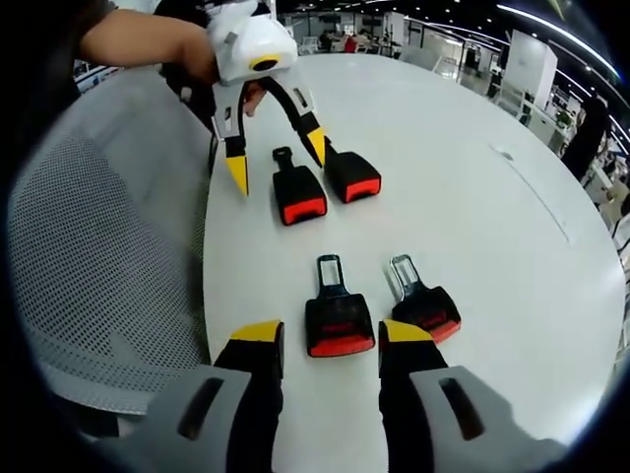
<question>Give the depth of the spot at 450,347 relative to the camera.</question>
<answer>0.141 metres, roughly.</answer>
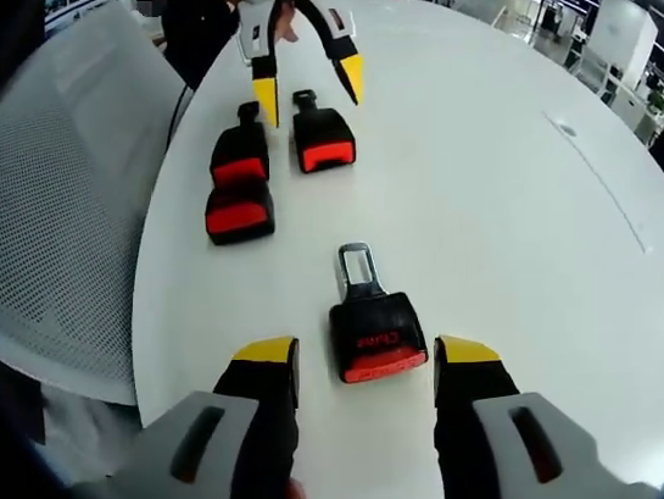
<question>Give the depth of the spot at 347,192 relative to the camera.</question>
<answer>0.215 metres, roughly.</answer>
